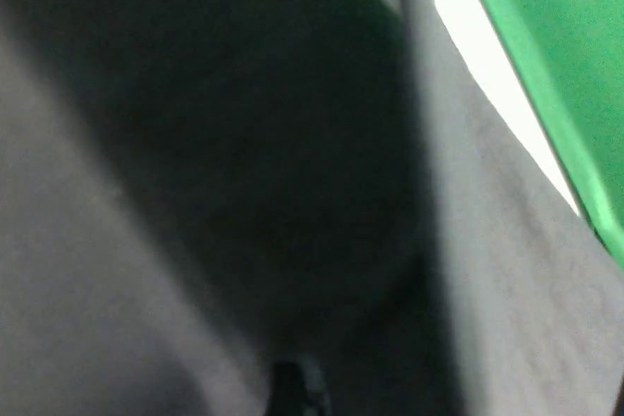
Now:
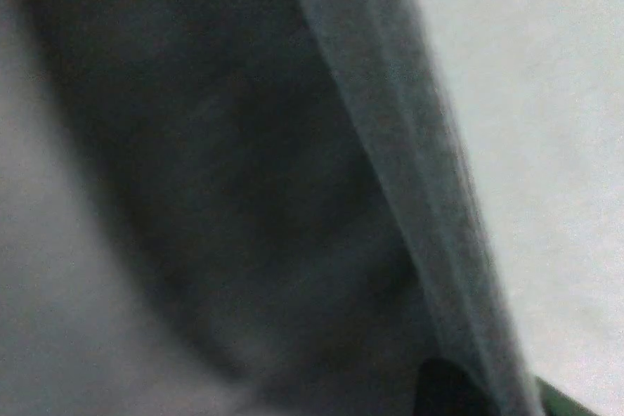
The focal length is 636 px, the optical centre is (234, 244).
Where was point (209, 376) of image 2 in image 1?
out of view
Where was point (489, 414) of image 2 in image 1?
on the gripper
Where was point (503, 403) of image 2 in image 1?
on the gripper
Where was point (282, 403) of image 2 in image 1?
out of view
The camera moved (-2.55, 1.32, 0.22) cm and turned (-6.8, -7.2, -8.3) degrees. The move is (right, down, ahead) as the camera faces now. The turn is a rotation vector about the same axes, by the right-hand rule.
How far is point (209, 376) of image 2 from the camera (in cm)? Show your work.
Same point in image 1: out of view, so can't triangulate
Depth ≈ 12.8 cm
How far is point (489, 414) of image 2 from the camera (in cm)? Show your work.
Same point in image 1: it moves with the camera, so can't triangulate
Depth ≈ 9.1 cm
